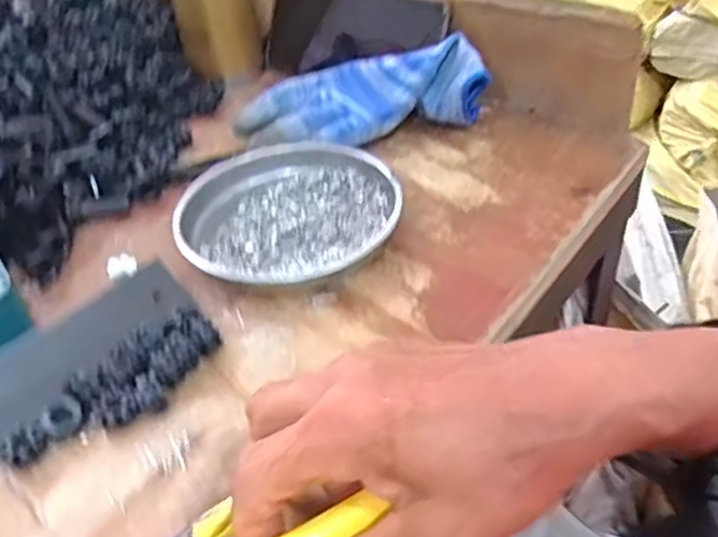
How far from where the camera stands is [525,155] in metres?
0.47

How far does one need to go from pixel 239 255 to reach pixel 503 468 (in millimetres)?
240

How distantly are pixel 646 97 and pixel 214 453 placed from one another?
1.53 meters

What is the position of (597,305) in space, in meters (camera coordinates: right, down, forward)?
(0.183, 0.029, 0.540)

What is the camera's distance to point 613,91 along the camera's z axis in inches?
18.18

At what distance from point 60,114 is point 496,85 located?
31.0 cm

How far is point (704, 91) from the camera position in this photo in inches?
58.11

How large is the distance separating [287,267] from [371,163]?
9.4 cm

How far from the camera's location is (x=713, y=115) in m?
1.48

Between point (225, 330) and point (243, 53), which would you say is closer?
point (225, 330)

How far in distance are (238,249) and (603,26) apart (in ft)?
0.86

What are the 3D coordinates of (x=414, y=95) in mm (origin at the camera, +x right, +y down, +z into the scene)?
(37, -117, 474)

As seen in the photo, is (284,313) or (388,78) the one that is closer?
(284,313)

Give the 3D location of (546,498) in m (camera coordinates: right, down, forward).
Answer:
(0.054, 0.067, 0.203)

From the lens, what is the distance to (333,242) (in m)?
0.41

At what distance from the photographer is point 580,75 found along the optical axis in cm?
47.0

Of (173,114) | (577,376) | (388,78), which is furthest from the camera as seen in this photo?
(173,114)

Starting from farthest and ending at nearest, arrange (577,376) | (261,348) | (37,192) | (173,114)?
(173,114), (37,192), (261,348), (577,376)

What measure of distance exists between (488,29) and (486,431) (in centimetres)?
36.4

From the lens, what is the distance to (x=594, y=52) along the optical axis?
451 millimetres

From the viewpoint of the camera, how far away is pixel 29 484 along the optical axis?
0.30m

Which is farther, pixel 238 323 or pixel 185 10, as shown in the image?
pixel 185 10

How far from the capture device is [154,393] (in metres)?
0.31
